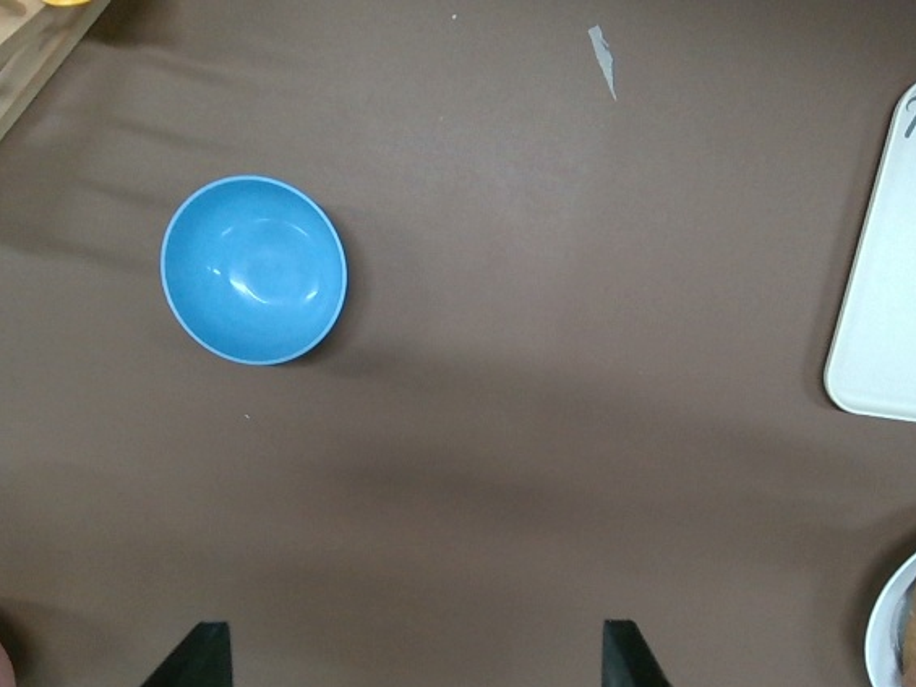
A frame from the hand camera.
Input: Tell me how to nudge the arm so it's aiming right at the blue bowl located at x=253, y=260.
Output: left 15.0 cm, up 13.9 cm
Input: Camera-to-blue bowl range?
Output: 48.8 cm
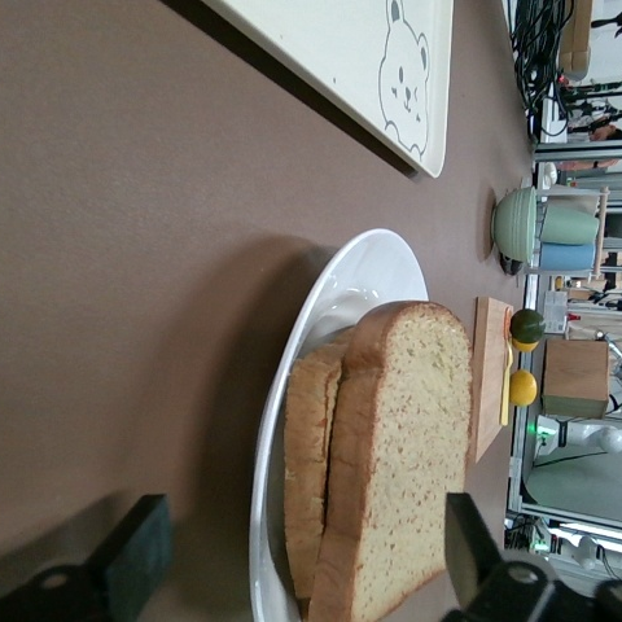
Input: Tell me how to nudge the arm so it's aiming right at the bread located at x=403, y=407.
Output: right 3.8 cm, up 1.7 cm
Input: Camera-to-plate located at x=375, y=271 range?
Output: 27.5 cm
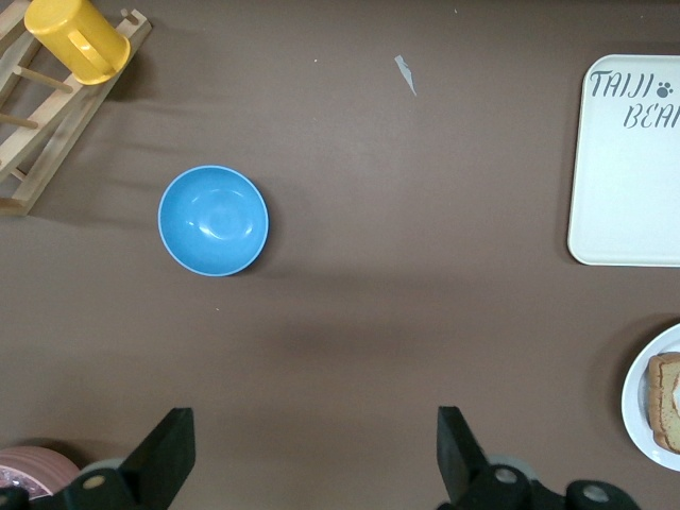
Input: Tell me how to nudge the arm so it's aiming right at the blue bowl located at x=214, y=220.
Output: left 15.9 cm, up 8.0 cm
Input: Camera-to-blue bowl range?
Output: 53.7 cm
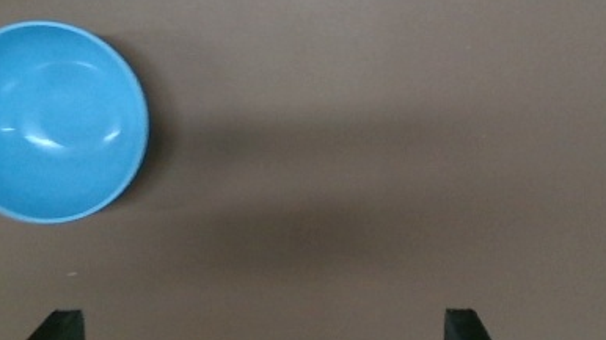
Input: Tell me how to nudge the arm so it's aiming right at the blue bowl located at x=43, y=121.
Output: left 17.9 cm, up 1.8 cm
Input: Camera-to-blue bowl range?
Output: 43.6 cm
